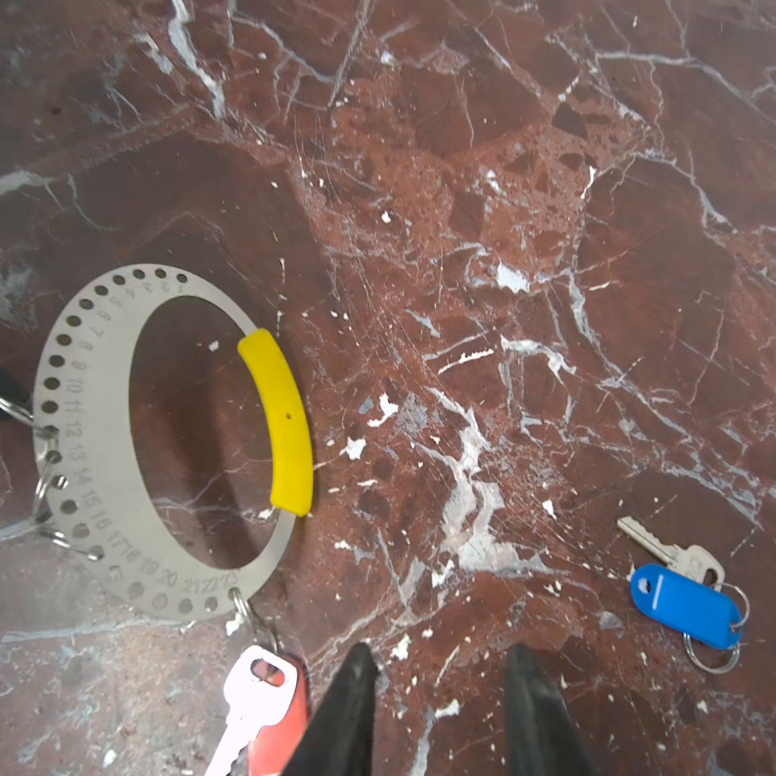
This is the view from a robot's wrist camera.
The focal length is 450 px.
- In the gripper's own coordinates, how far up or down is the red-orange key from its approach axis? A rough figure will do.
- Down 9 centimetres
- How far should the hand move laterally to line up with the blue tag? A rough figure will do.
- Right 11 centimetres
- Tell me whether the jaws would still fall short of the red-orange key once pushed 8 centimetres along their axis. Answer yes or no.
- No
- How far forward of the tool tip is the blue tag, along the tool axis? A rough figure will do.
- 8 centimetres
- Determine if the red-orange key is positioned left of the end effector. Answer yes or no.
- Yes
